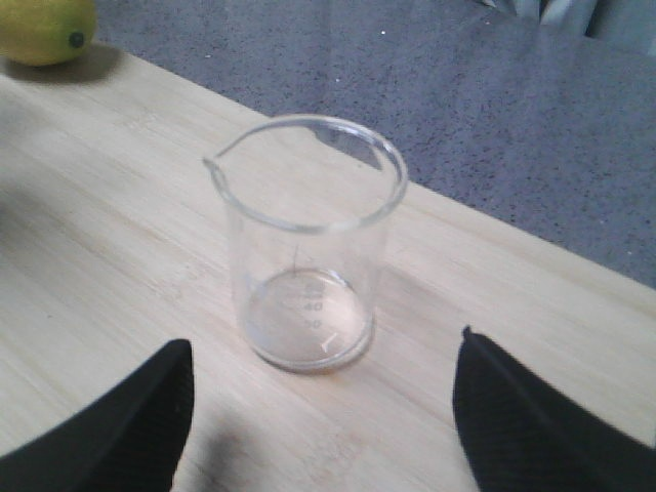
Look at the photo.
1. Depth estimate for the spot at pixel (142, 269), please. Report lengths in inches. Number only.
7.1
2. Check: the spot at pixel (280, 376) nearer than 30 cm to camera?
yes
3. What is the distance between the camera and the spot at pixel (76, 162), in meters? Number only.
0.225
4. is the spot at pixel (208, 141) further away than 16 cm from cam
yes
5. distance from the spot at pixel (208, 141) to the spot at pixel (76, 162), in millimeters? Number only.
59
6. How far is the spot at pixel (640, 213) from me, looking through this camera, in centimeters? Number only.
25.5
